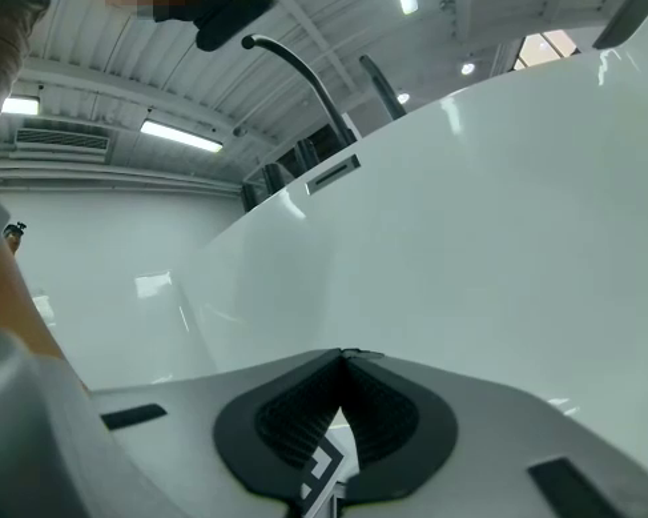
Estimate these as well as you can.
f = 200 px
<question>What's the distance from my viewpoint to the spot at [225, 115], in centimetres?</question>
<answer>I'd say 232.5 centimetres.</answer>
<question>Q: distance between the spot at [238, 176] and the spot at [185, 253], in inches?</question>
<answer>My estimate is 77.9 inches.</answer>
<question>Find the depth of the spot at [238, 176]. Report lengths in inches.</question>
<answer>155.8 inches or so.</answer>
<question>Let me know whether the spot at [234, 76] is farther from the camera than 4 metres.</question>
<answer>no</answer>
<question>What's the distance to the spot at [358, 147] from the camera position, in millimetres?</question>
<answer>Approximately 297 millimetres.</answer>
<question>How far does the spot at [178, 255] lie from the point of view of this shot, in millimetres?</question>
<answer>Estimated at 2940 millimetres.</answer>
